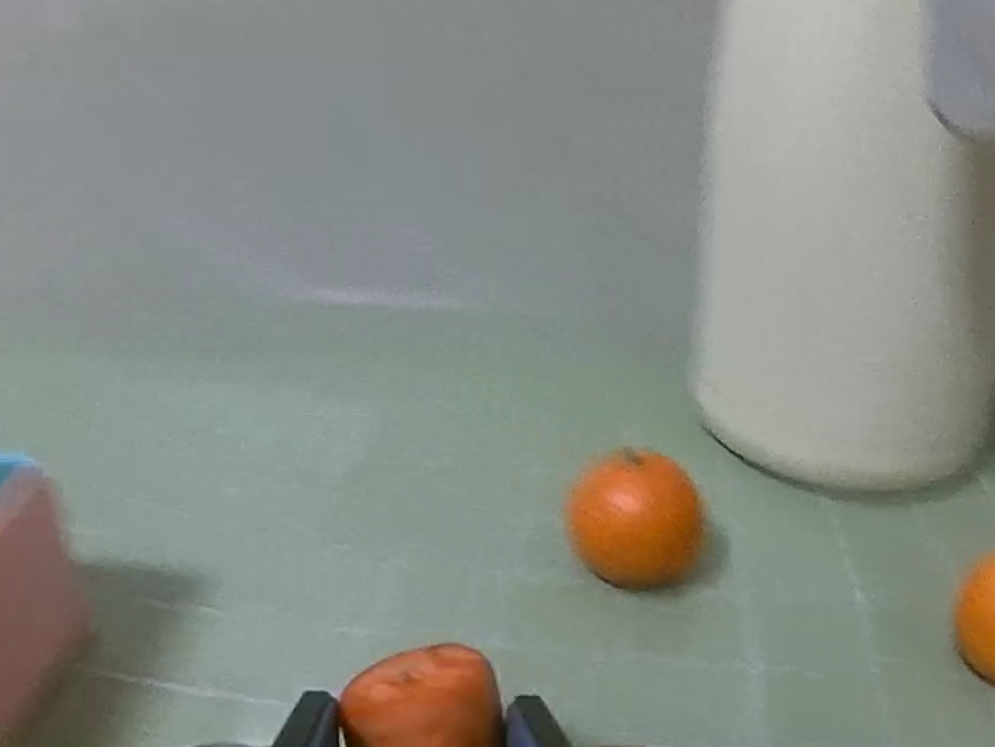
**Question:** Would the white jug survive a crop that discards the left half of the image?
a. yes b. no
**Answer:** a

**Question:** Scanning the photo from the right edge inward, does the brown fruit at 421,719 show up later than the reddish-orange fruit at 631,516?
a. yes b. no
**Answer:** a

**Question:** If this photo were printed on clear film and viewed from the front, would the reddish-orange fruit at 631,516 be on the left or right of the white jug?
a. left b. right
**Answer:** a

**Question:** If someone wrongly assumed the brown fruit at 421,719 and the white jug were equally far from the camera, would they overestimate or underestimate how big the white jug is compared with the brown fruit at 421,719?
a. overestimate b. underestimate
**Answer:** b

